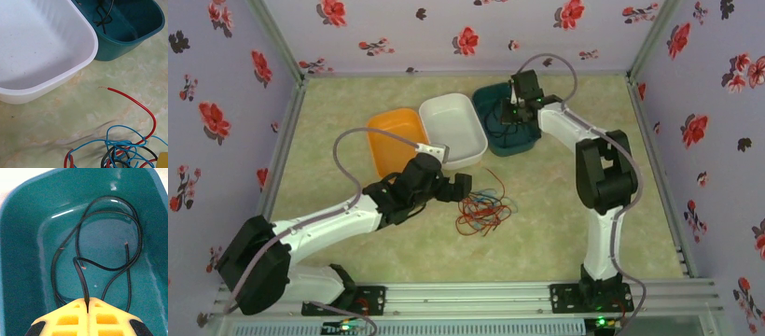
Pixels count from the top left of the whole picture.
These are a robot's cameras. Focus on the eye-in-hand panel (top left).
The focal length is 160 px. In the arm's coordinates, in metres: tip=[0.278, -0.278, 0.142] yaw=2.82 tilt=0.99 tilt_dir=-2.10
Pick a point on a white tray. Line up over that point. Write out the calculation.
White tray: pixel (45, 82)
Going straight down, the gripper lands at: (45, 163)
Offset right in the image ≈ -0.017 m
Offset up in the image ≈ 0.076 m
Image right, in the arm's axes = (cos(yaw), sin(yaw)) = (cos(2.82), sin(2.82)) = (-0.949, 0.316)
Image up, in the arm's axes = (-sin(yaw), cos(yaw)) = (-0.316, -0.949)
Move = offset right × image right + offset up × image up = -0.017 × (-0.949, 0.316) + 0.076 × (-0.316, -0.949) = (-0.008, -0.077) m
Target = tip + move = (0.278, -0.278) + (-0.008, -0.077) = (0.270, -0.355) m
Distance to move = √((-0.008)² + (-0.077)²) = 0.077 m
Lined up before the move (within 0.02 m)? 0.077 ≥ 0.02, so no
